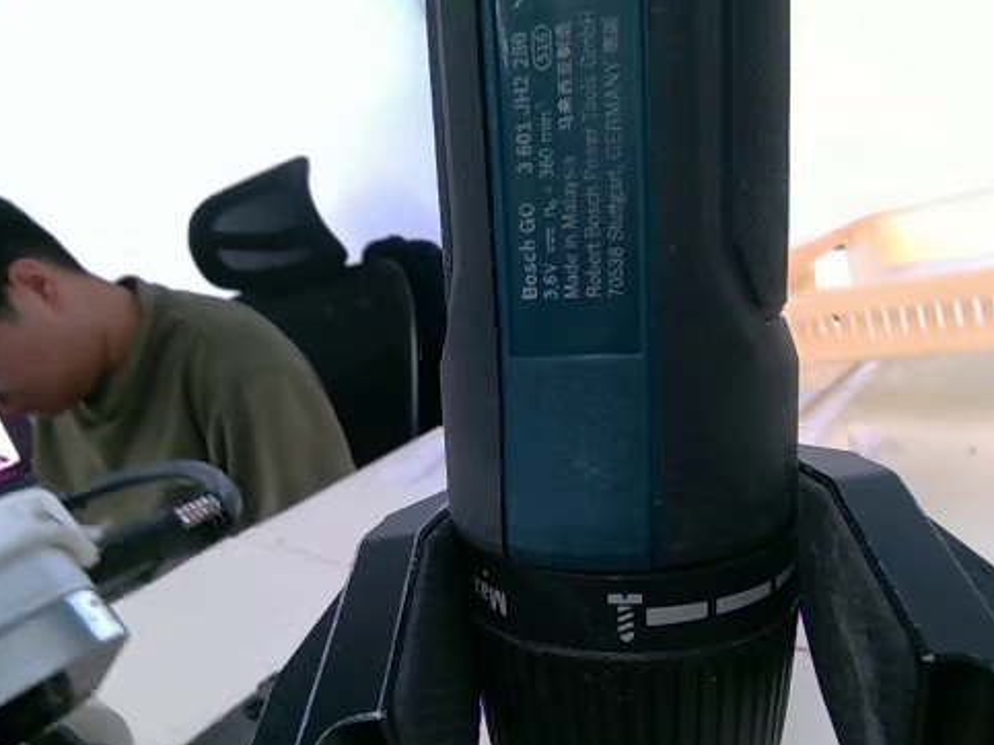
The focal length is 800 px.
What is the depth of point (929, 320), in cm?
48.1
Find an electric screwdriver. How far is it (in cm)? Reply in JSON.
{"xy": [622, 367], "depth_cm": 7.2}
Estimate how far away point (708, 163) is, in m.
0.069
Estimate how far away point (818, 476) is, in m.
0.084
